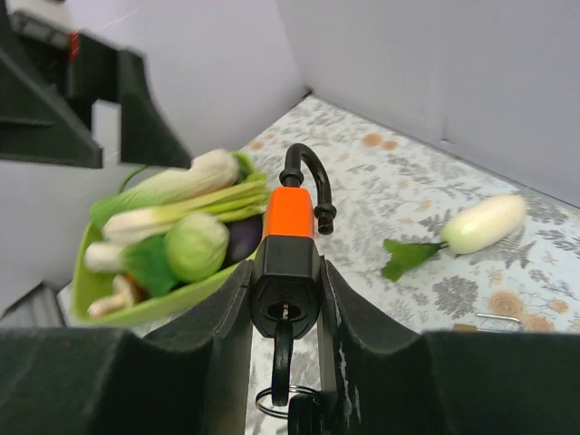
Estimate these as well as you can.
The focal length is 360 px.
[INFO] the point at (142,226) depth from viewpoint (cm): 59
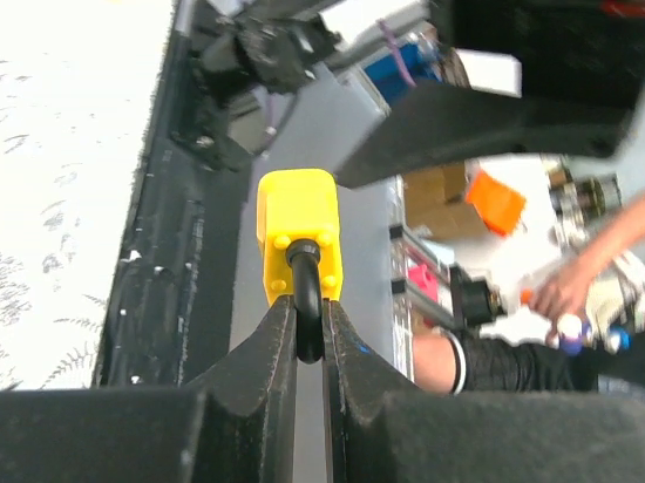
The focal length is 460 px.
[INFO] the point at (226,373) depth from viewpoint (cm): 8
